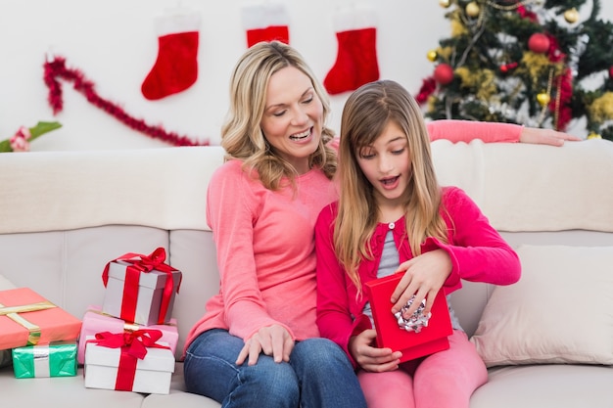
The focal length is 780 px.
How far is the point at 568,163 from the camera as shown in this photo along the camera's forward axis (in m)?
2.28

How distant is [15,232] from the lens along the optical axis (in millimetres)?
2287

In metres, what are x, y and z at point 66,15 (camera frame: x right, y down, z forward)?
(-1.10, -0.87, 3.57)

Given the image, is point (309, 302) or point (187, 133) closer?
point (309, 302)

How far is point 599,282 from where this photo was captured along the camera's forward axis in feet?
6.36

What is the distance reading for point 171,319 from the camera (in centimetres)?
213

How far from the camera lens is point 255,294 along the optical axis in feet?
5.95

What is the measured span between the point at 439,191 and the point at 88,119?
2232 mm

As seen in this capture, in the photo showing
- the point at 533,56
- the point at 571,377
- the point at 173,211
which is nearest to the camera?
the point at 571,377

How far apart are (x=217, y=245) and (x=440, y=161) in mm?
745

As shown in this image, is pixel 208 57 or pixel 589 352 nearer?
pixel 589 352

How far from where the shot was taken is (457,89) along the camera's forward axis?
10.9 feet

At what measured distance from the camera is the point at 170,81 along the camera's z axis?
3.59 m

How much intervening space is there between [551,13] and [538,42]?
18.6 inches

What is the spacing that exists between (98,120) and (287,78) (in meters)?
1.92

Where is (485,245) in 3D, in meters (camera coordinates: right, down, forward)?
(0.41, 0.10, 1.80)

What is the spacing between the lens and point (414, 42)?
144 inches

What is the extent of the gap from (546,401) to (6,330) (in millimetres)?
1215

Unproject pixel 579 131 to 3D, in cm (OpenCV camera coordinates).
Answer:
(126, -33, 359)

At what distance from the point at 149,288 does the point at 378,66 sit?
2030mm

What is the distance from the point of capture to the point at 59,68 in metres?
3.58

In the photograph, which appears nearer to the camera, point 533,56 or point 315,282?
point 315,282

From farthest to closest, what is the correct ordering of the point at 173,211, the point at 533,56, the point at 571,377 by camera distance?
1. the point at 533,56
2. the point at 173,211
3. the point at 571,377
